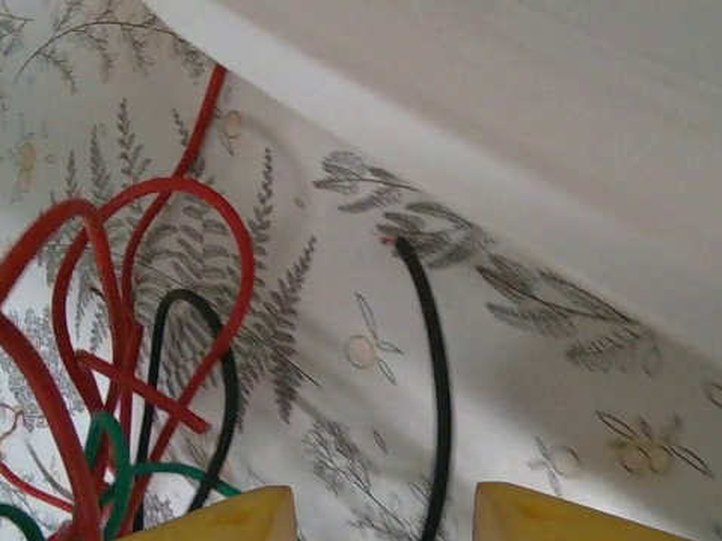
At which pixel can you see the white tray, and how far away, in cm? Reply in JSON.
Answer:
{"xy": [570, 109], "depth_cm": 10.8}

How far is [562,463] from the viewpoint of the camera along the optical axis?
110 millimetres

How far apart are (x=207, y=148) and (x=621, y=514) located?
0.456 ft

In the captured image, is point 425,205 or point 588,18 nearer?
point 588,18

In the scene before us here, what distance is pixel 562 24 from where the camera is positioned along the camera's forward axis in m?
0.108

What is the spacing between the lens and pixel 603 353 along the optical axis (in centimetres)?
10.5

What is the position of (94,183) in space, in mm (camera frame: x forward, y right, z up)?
(210, -94, 31)

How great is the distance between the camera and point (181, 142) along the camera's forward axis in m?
0.179

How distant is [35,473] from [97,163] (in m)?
0.138

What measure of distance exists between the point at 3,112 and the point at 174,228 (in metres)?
0.129

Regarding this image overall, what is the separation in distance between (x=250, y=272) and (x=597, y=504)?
9.9 cm

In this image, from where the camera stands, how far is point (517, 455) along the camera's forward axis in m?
0.116

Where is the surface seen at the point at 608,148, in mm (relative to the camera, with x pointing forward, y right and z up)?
(104, 44, 22)

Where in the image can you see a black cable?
(442, 382)

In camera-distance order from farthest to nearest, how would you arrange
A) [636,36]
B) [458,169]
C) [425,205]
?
[425,205] → [636,36] → [458,169]

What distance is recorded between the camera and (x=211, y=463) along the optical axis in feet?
0.556

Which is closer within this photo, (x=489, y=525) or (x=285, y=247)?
(x=489, y=525)

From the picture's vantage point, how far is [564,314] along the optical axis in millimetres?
109

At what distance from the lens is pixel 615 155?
4.06 inches
